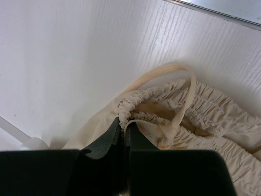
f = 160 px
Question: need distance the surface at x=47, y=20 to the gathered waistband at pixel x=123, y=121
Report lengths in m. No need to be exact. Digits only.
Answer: 0.19

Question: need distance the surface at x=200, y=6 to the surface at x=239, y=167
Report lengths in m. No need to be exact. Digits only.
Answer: 0.17

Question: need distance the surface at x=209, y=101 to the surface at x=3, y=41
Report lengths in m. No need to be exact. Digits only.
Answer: 0.32

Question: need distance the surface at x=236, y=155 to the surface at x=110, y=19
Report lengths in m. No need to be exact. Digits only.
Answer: 0.20

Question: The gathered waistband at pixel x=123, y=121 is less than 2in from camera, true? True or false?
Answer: false

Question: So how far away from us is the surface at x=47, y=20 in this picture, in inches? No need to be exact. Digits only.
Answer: 8

